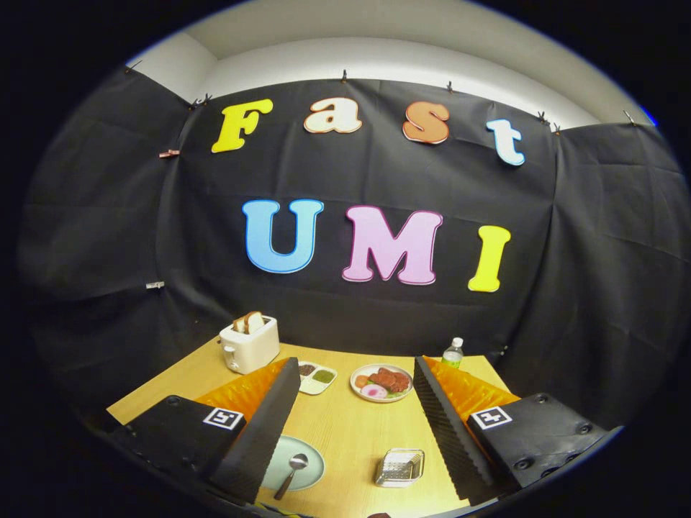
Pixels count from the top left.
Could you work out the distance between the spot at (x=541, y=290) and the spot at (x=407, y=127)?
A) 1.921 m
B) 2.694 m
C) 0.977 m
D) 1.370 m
C)
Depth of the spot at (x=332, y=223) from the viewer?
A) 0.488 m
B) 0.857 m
B)
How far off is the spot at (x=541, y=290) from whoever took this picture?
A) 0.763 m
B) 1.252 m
A)
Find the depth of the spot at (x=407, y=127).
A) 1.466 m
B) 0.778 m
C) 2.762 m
B)
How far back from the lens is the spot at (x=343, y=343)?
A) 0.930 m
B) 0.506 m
A)
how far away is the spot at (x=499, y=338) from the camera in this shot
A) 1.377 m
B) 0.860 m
B)
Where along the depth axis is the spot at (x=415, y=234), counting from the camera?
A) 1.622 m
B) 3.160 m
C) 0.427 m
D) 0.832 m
D)
